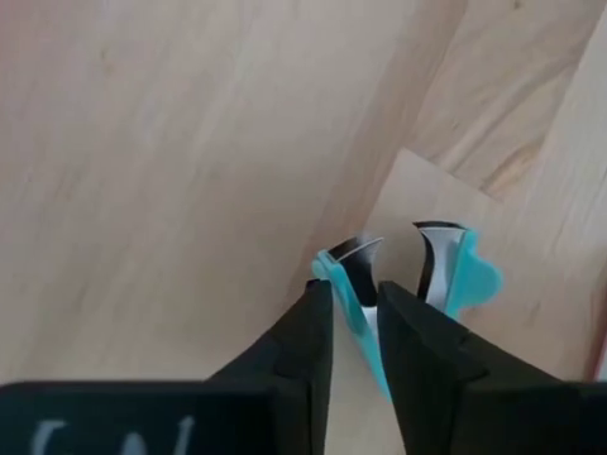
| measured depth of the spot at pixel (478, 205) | 12 cm |
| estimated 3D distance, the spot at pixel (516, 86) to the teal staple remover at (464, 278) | 6 cm |
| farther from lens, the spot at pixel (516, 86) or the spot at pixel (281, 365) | The spot at pixel (516, 86) |
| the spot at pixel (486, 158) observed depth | 12 cm |
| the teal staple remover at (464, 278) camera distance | 11 cm |
